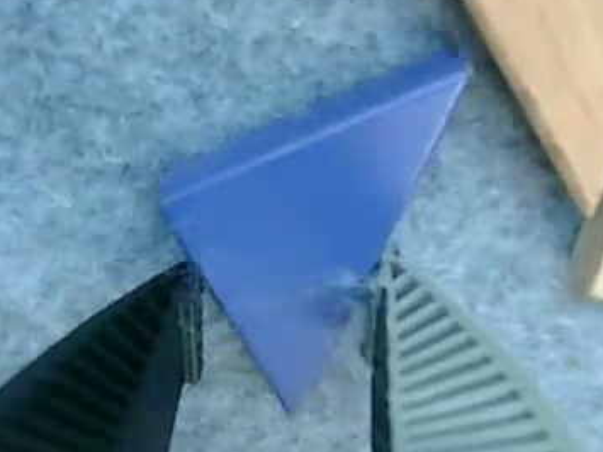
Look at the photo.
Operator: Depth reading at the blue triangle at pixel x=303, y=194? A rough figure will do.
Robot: 10 centimeters
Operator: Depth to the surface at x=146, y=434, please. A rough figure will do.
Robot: 10 centimeters
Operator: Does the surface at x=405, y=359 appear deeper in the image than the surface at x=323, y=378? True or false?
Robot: false
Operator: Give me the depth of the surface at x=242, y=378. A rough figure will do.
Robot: 13 centimeters
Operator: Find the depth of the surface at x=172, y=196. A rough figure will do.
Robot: 10 centimeters
